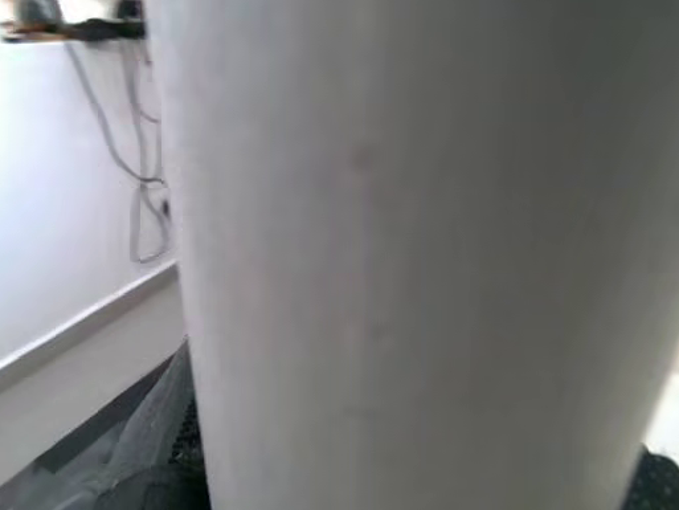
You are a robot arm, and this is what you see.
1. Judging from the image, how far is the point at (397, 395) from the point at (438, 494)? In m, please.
0.013 metres
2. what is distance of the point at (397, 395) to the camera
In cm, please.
4.9 centimetres
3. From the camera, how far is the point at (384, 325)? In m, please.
0.046 metres
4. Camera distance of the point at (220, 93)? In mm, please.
43 millimetres
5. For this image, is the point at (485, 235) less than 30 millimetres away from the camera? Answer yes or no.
no
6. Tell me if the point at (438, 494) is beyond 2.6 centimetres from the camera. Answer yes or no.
yes
